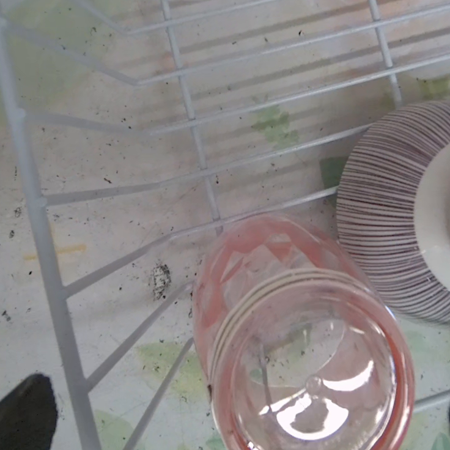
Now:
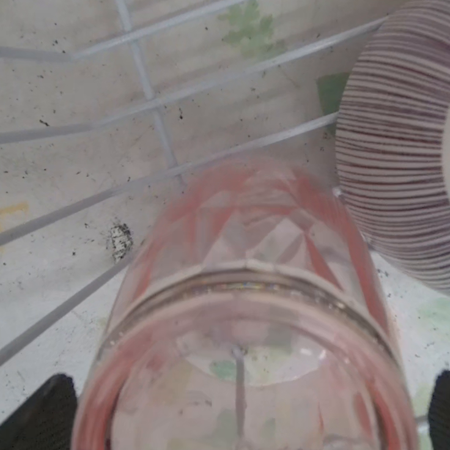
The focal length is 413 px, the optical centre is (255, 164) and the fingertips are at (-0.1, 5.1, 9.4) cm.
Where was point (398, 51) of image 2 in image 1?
[380, 148]
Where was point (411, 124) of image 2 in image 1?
[392, 196]
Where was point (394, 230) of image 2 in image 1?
[379, 269]
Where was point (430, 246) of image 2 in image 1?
[404, 280]
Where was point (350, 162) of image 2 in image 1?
[347, 221]
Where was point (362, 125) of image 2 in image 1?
[357, 195]
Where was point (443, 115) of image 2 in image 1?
[414, 192]
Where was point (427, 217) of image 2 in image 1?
[403, 259]
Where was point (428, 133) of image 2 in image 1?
[404, 203]
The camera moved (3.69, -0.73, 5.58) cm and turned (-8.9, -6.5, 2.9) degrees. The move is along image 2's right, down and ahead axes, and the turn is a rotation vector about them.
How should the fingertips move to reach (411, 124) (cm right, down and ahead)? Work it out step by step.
Match in image 1: (392, 196)
Lens distortion: small
Without the rotation = (392, 196) rotated by (8.9, 6.5, -2.9) degrees = (446, 123)
Disparity in x = 446 - 411 = 35 px
Pixels from centre = 446 - 255 = 191 px
Depth = (focal length * move right - pixels from centre * move ahead) / disparity = (413 * 3.69 - 191 * 5.58) / 35 = (1523.97 - 1065.78) / 35 = 458.19 / 35 = 13.1 cm
Right of the camera = (x - centre x) * depth / focal length = (411 - 255) * 13.1 / 413 = 4.9 cm
Down from the camera = (y - centre y) * depth / focal length = (124 - 164) * 13.1 / 413 = -1.3 cm
From the fingertips = (right, down, depth) - fingertips = (4.9, -1.3, 13.1) - (-0.1, 5.1, 9.4) = (5.0, -6.4, 3.7) cm
Would closing now pinch that exact spot? no
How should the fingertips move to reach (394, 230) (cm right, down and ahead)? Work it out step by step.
Match in image 1: (379, 269)
Lens distortion: small
Without the rotation = (379, 269) rotated by (8.9, 6.5, -2.9) degrees = (432, 198)
Disparity in x = 432 - 394 = 38 px
Pixels from centre = 432 - 255 = 177 px
Depth = (focal length * move right - pixels from centre * move ahead) / disparity = (413 * 3.69 - 177 * 5.58) / 38 = (1523.97 - 987.66) / 38 = 536.31 / 38 = 14.1 cm
Right of the camera = (x - centre x) * depth / focal length = (394 - 255) * 14.1 / 413 = 4.7 cm
Down from the camera = (y - centre y) * depth / focal length = (230 - 164) * 14.1 / 413 = 2.3 cm
From the fingertips = (right, down, depth) - fingertips = (4.7, 2.3, 14.1) - (-0.1, 5.1, 9.4) = (4.8, -2.8, 4.7) cm
Would closing now pinch that exact spot? no
